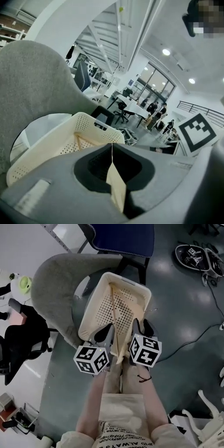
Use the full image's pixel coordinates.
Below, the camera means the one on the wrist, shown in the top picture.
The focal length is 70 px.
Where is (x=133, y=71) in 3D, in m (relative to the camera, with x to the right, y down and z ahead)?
(1.616, -3.071, 4.345)

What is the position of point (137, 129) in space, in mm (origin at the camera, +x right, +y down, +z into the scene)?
(925, 656, 2304)

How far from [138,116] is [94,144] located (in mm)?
4093

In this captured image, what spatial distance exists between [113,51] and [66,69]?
1.657 m

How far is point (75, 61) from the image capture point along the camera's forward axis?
4416 millimetres

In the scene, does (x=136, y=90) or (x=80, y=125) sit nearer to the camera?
(x=80, y=125)

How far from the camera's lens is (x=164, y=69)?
393.9 cm

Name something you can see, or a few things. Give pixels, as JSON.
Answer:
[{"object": "thin cream strip", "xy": [117, 187]}]

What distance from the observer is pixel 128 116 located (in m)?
2.838

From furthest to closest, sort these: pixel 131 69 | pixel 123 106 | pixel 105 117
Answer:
pixel 131 69 → pixel 123 106 → pixel 105 117

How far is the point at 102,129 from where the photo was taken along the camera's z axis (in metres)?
0.329

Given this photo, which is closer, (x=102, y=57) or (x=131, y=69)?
(x=102, y=57)

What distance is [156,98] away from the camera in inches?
198.21

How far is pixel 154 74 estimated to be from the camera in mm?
4432

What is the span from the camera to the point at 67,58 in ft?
2.586

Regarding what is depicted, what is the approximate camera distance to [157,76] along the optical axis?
4.460m

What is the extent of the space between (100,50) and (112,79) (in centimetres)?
404.6

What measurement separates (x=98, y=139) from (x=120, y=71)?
5.172m
